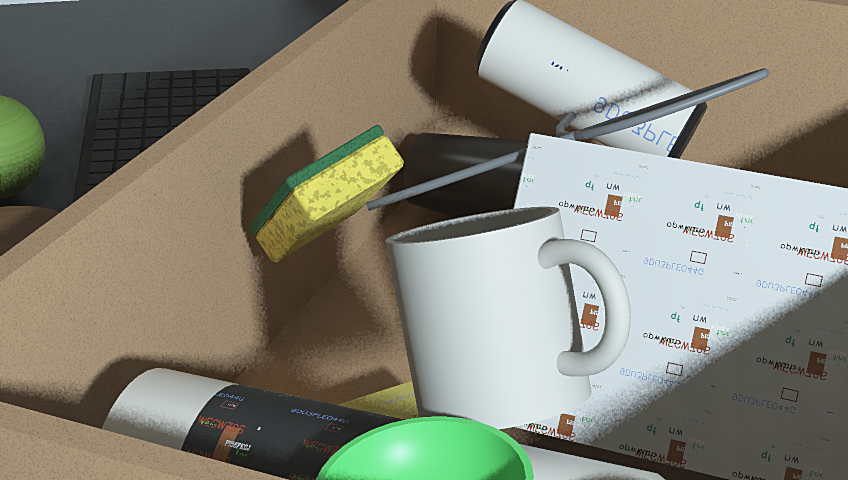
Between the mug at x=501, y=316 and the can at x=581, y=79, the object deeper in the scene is the can.
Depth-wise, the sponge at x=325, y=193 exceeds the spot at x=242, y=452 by 11.6 centimeters.
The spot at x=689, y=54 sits 100.4 centimeters from the camera.
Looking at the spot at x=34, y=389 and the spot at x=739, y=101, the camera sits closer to the spot at x=34, y=389.
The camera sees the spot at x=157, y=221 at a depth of 74.8 centimeters.
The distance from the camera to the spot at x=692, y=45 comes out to 100.0 centimeters.
